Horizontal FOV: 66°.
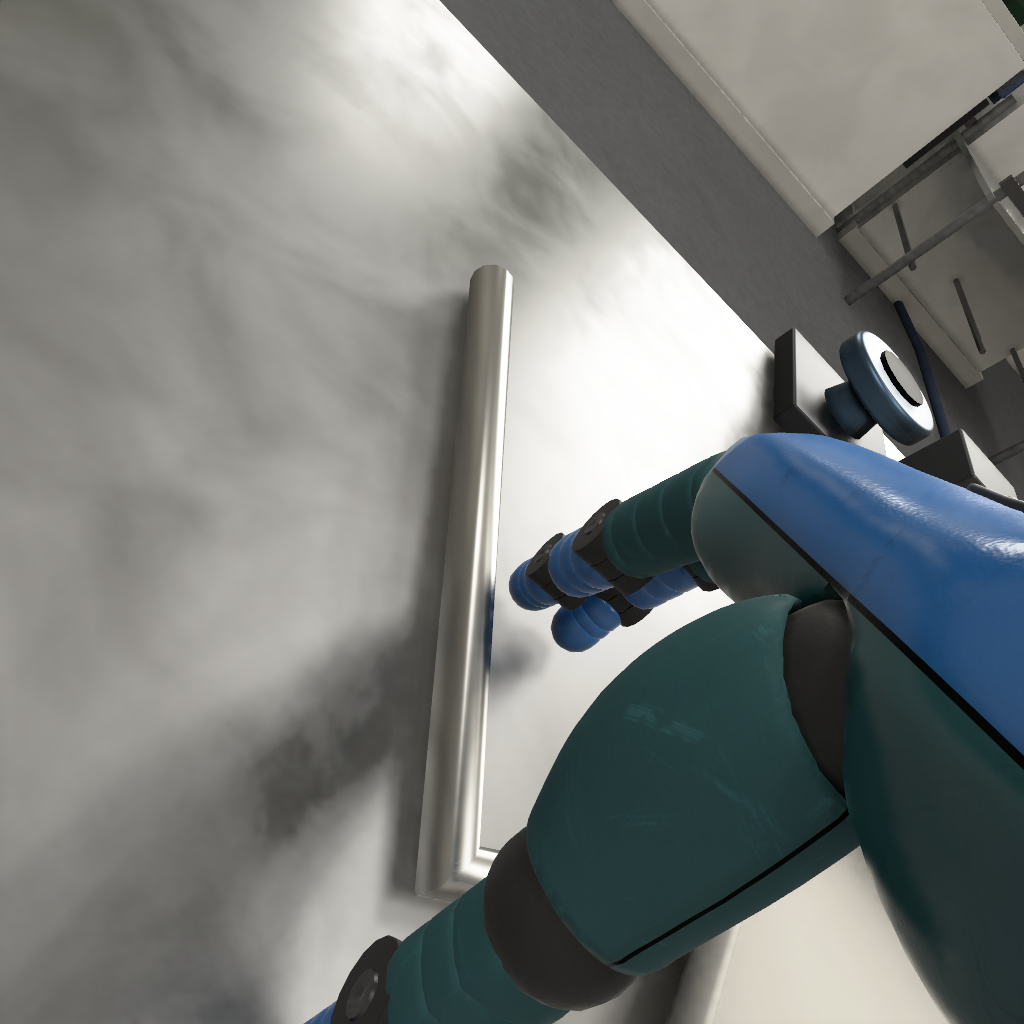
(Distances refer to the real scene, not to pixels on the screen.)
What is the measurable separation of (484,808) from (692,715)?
117 mm

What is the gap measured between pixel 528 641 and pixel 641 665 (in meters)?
0.132

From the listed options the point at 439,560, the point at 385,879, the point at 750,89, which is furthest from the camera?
the point at 750,89

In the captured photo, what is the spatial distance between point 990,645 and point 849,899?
0.762 feet

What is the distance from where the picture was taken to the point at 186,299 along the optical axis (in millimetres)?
200

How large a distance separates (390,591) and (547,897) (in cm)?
11.4

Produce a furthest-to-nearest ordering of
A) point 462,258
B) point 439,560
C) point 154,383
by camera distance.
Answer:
point 462,258, point 439,560, point 154,383

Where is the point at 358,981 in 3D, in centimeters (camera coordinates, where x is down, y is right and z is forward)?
(6.9, -2.3, 11.5)

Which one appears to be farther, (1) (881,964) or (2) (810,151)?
(2) (810,151)

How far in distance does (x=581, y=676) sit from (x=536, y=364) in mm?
123

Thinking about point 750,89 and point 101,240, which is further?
point 750,89

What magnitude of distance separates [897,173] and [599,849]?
590.9cm

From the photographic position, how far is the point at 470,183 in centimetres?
32.8

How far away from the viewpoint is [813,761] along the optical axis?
77 mm

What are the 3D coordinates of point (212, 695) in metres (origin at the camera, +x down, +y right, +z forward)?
(0.037, -0.060, 0.157)

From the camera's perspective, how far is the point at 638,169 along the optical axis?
10.199 ft

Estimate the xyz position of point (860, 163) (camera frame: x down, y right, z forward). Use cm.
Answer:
(-191.1, 191.1, 428.9)

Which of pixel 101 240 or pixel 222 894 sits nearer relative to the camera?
pixel 222 894

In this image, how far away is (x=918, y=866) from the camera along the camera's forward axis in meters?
0.063

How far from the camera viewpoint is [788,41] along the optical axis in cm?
401.7

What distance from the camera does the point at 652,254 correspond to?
42.3cm

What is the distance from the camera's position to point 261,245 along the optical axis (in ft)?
0.747

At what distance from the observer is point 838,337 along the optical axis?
385.3 cm
